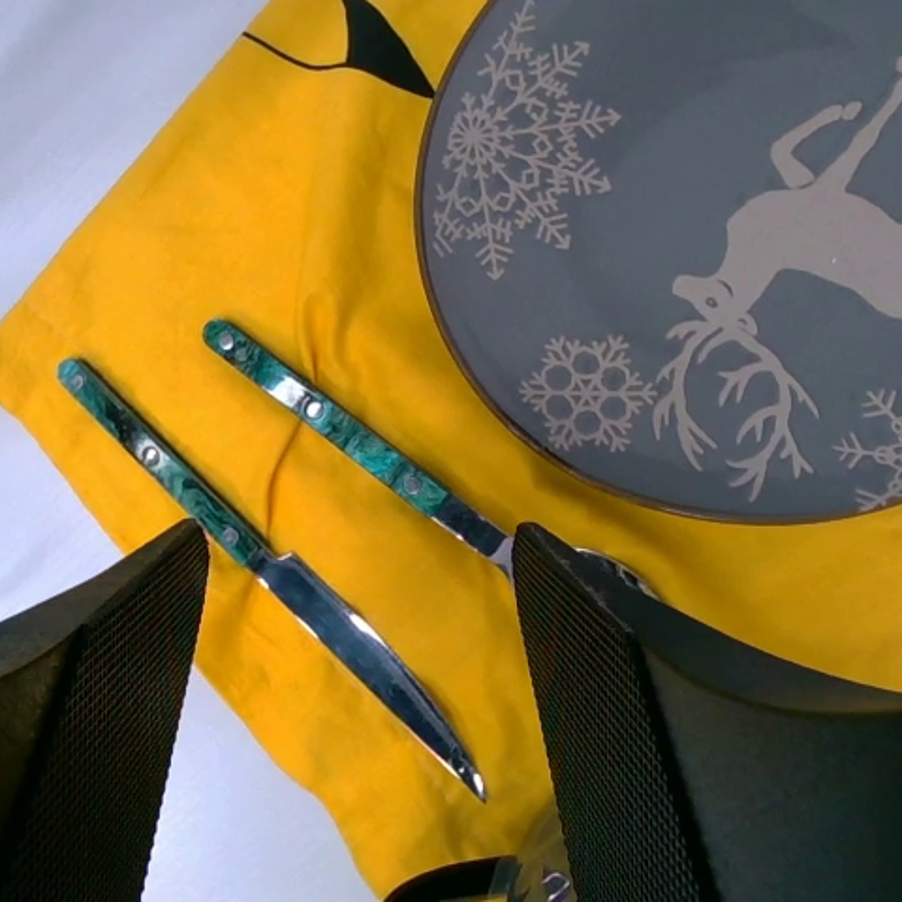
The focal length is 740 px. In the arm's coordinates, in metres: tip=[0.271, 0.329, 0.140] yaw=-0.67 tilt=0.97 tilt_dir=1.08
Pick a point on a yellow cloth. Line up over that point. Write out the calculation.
Yellow cloth: at (264, 215)
Spot straight below the gripper: (443, 525)
Gap right in the picture ≈ -0.070 m
Gap up in the picture ≈ 0.119 m
Picture right, in the arm's axes = (cos(yaw), sin(yaw)) = (cos(-0.67), sin(-0.67)) = (0.784, -0.621)
Picture up, in the arm's axes = (-sin(yaw), cos(yaw)) = (0.621, 0.784)
Move = gap right × picture right + gap up × picture up = -0.070 × (0.784, -0.621) + 0.119 × (0.621, 0.784) = (0.019, 0.137) m
Goal = tip + move = (0.271, 0.329) + (0.019, 0.137) = (0.290, 0.466) m
Length of the move = √(0.019² + 0.137²) = 0.138 m
Already lined up (within 0.02 m)? 0.138 ≥ 0.02, so no
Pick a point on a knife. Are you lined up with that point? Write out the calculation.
Knife: at (284, 574)
Spot straight below the gripper: (443, 525)
Gap right in the picture ≈ -0.061 m
Gap up in the picture ≈ -0.019 m
Picture right, in the arm's axes = (cos(yaw), sin(yaw)) = (cos(-0.67), sin(-0.67)) = (0.784, -0.621)
Picture up, in the arm's axes = (-sin(yaw), cos(yaw)) = (0.621, 0.784)
Move = gap right × picture right + gap up × picture up = -0.061 × (0.784, -0.621) + (-0.019) × (0.621, 0.784) = (-0.060, 0.023) m
Goal = tip + move = (0.271, 0.329) + (-0.060, 0.023) = (0.211, 0.352) m
Length of the move = √((-0.060)² + 0.023²) = 0.064 m
Lined up (within 0.02 m)? 0.064 ≥ 0.02, so no
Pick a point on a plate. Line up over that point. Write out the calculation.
Plate: at (694, 205)
Spot straight below the gripper: (443, 525)
Gap right in the picture ≈ 0.085 m
Gap up in the picture ≈ 0.107 m
Picture right, in the arm's axes = (cos(yaw), sin(yaw)) = (cos(-0.67), sin(-0.67)) = (0.784, -0.621)
Picture up, in the arm's axes = (-sin(yaw), cos(yaw)) = (0.621, 0.784)
Move = gap right × picture right + gap up × picture up = 0.085 × (0.784, -0.621) + 0.107 × (0.621, 0.784) = (0.133, 0.031) m
Goal = tip + move = (0.271, 0.329) + (0.133, 0.031) = (0.404, 0.360) m
Length of the move = √(0.133² + 0.031²) = 0.137 m
Already lined up (within 0.02 m)? 0.137 ≥ 0.02, so no
